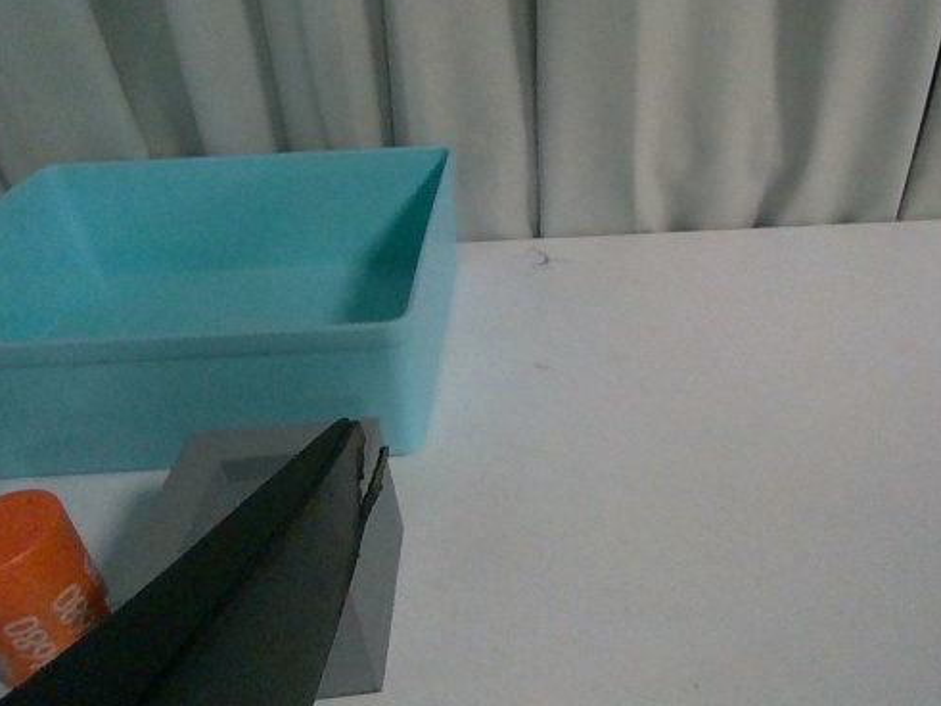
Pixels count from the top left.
(1) What's the horizontal offset of the square-hole cube at pixel (250, 457) from the tool tip in this view?
Options: 16.1 cm left | 16.1 cm right
Solution: 16.1 cm left
(2) how far ahead along the gripper direction is the square-hole cube at pixel (250, 457)
Options: 18.1 cm | 27.8 cm
Solution: 18.1 cm
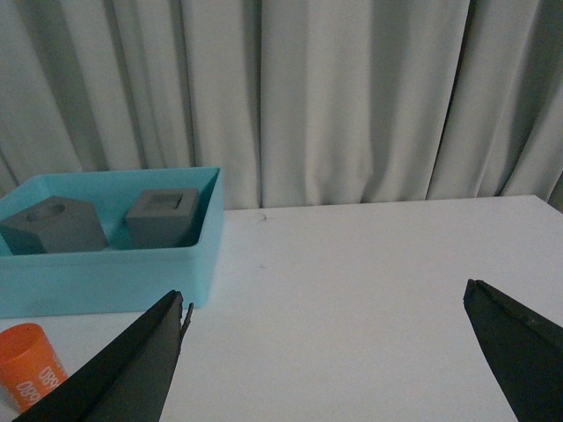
(3) What's the horizontal offset of the cylinder at pixel (26, 374) from the tool tip in this view?
Options: 23.9 cm left | 23.9 cm right
Solution: 23.9 cm left
(4) how far ahead along the gripper direction is the cylinder at pixel (26, 374)
Options: 12.3 cm | 25.5 cm
Solution: 12.3 cm
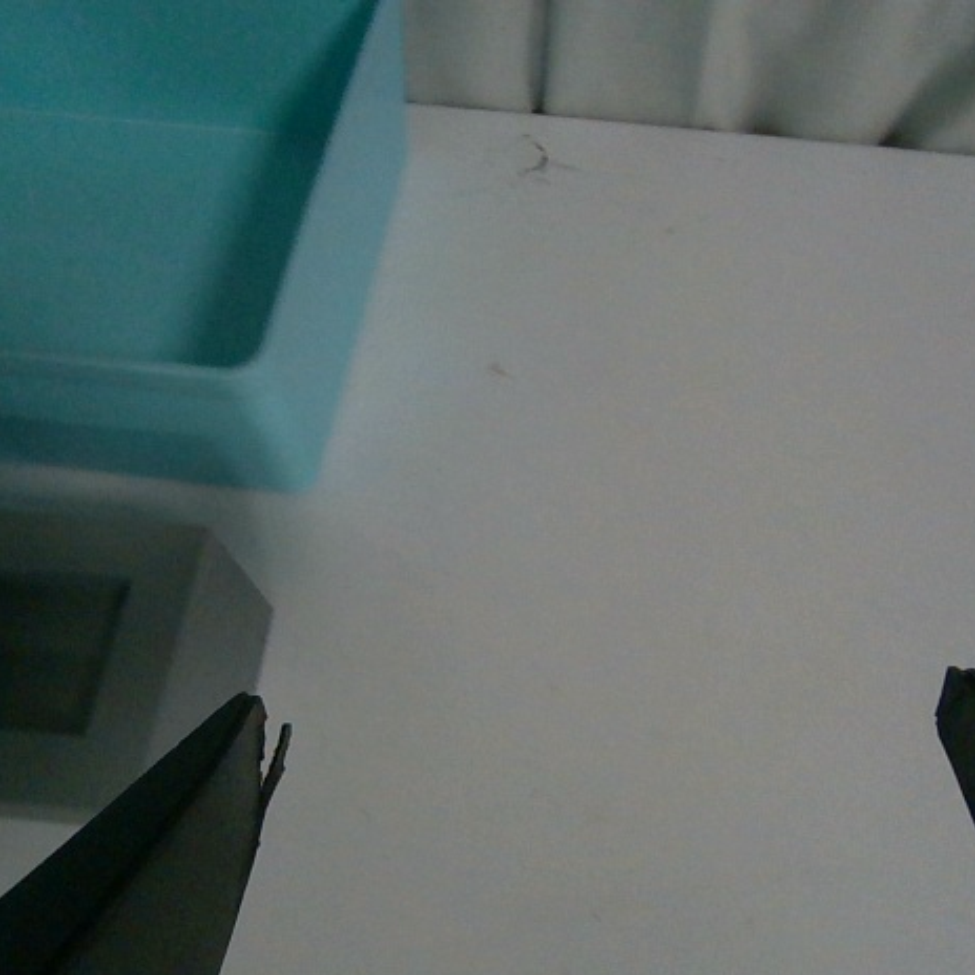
(5) What's the horizontal offset of the rectangular-recess cube at pixel (40, 658) from the tool tip in this view?
Options: 15.7 cm right | 15.7 cm left
Solution: 15.7 cm left
(6) how far ahead along the gripper direction is the rectangular-recess cube at pixel (40, 658)
Options: 30.4 cm | 13.3 cm | 20.1 cm | 45.9 cm
Solution: 13.3 cm
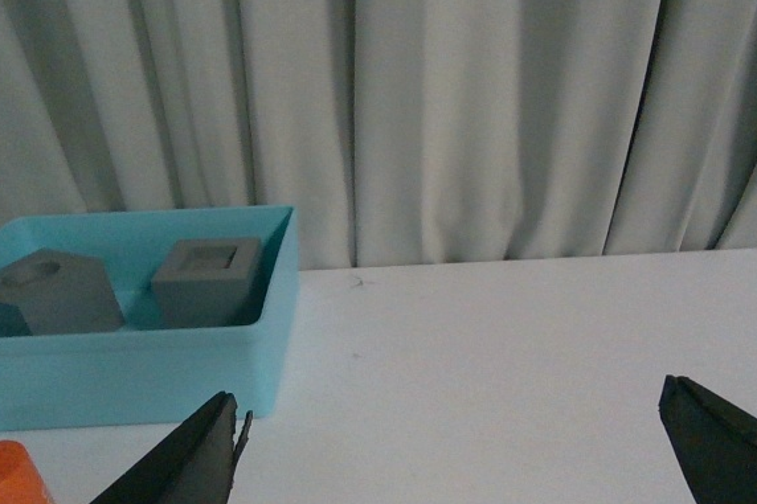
(7) What's the horizontal offset of the orange cylinder at pixel (7, 503) from the tool tip in this view?
Options: 23.5 cm right | 23.5 cm left
Solution: 23.5 cm left
(8) how far ahead along the gripper direction is the orange cylinder at pixel (7, 503)
Options: 12.6 cm | 18.9 cm
Solution: 12.6 cm
